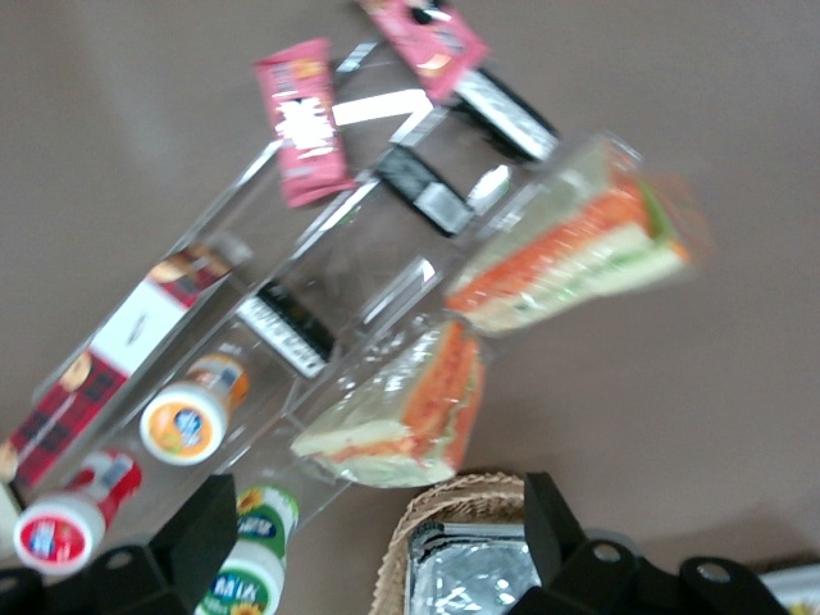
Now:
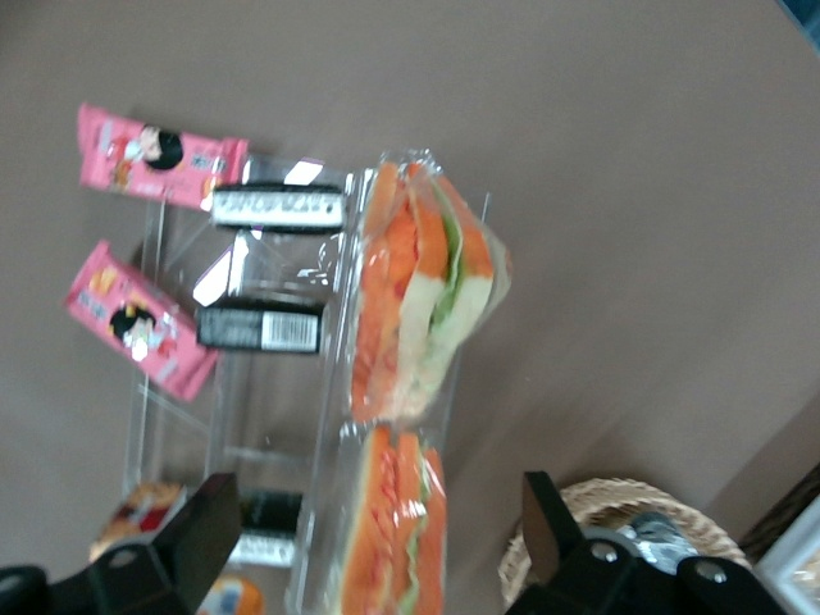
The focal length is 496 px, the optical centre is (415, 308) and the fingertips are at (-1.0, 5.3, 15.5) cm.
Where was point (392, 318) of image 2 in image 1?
[571, 244]
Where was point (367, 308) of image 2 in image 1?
[565, 223]
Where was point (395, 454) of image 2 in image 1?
[460, 347]
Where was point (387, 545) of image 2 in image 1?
[438, 400]
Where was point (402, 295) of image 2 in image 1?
[608, 230]
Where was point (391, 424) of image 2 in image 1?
[469, 325]
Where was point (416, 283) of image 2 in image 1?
[629, 229]
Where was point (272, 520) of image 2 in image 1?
[317, 338]
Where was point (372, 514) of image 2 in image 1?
[436, 373]
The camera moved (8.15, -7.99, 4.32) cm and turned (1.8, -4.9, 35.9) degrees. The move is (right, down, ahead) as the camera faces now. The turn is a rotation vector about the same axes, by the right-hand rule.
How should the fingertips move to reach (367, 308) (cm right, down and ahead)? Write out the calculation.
Same point in image 1: (565, 223)
Lens distortion: small
With the camera's turn undone = (565, 223) rotated by (-1.8, 4.9, -35.9) degrees = (533, 150)
Parallax in x = 533 − 367 = 166 px
Pixels from centre = 533 − 415 = 118 px
Depth = (focal length × move right − pixels from centre × move ahead) / parallax = (496 × 8.15 − 118 × 4.32) / 166 = (4042.4 − 509.76) / 166 = 3532.64 / 166 = 21.3 cm
Right of the camera = (x − centre x) × depth / focal length = (367 − 415) × 21.3 / 496 = -2.1 cm
Down from the camera = (y − centre y) × depth / focal length = (308 − 308) × 21.3 / 496 = 0.0 cm
Offset = (right, down, depth) − fingertips = (-2.1, 0.0, 21.3) − (-1.0, 5.3, 15.5) = (-1.1, -5.3, 5.8) cm
Between the fingers? no
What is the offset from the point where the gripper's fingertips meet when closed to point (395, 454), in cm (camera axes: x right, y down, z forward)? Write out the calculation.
Same point in image 1: (460, 347)
Lens distortion: small
With the camera's turn undone = (460, 347) rotated by (-1.8, 4.9, -35.9) degrees = (520, 315)
Parallax in y = 315 − 454 = -139 px
Pixels from centre = 315 − 308 = 7 px
Depth = (focal length × move down − pixels from centre × move ahead) / parallax = (496 × (-7.99) − 7 × 4.32) / (-139) = (-3963.04 − 30.24) / (-139) = -3993.28 / (-139) = 28.7 cm
Right of the camera = (x − centre x) × depth / focal length = (395 − 415) × 28.7 / 496 = -1.2 cm
Down from the camera = (y − centre y) × depth / focal length = (454 − 308) × 28.7 / 496 = 8.4 cm
Offset = (right, down, depth) − fingertips = (-1.2, 8.4, 28.7) − (-1.0, 5.3, 15.5) = (-0.2, 3.1, 13.2) cm
Between the fingers? no
